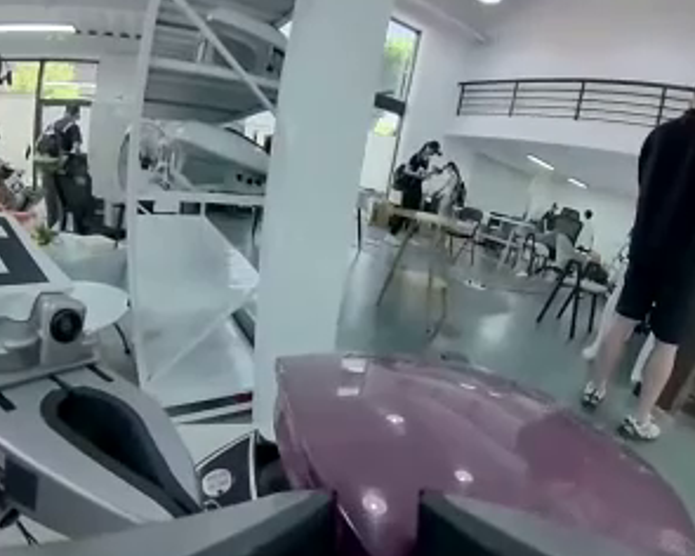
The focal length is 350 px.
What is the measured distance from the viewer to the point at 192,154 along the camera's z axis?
1167mm

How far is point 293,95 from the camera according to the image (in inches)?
42.62

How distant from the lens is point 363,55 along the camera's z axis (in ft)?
3.470

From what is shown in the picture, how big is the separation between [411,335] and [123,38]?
5.739 metres

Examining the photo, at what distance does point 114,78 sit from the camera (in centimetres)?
448.7

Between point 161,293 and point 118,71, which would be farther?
point 118,71

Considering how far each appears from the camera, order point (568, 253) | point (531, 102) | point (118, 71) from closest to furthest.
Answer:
point (568, 253), point (118, 71), point (531, 102)

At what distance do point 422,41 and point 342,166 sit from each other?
23.834 feet

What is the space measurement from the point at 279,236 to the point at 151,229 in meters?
1.529

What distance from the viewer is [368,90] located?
3.599 ft

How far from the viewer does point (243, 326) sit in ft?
7.086

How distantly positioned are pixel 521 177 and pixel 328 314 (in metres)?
6.422

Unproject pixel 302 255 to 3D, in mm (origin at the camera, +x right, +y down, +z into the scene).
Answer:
(-155, -78, 1230)

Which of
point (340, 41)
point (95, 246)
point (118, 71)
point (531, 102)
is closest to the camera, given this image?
point (340, 41)

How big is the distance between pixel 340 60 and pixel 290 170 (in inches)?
15.15

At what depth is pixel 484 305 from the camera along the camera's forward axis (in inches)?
124.05

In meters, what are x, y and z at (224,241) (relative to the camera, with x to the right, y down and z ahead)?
(-0.791, -0.242, 2.266)

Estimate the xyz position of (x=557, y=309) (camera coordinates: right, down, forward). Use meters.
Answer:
(2.107, 0.288, 3.194)

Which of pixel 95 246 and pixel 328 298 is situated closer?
pixel 328 298

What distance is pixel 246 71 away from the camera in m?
1.167

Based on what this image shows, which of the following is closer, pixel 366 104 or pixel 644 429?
pixel 366 104

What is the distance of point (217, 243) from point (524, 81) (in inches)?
262.31

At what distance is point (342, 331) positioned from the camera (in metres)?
2.421
